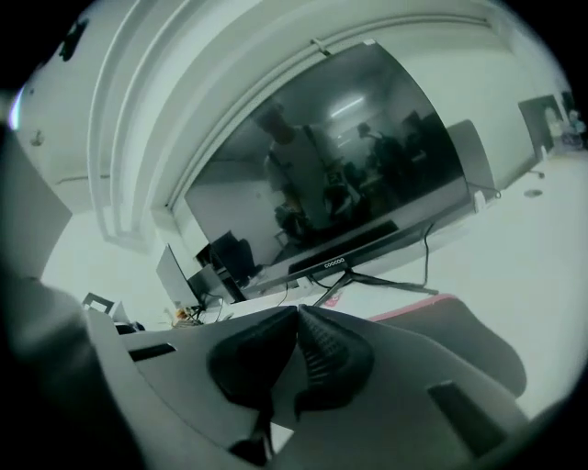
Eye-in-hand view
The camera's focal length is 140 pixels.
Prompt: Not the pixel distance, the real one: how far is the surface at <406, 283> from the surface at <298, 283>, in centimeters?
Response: approximately 33.2 cm

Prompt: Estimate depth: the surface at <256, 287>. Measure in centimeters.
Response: approximately 37.9 cm

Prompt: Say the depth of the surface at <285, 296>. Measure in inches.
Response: approximately 19.4 in

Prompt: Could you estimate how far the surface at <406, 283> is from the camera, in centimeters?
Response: approximately 22.6 cm

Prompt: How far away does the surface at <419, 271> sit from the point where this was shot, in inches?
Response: approximately 9.6 in

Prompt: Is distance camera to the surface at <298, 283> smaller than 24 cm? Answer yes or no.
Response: no

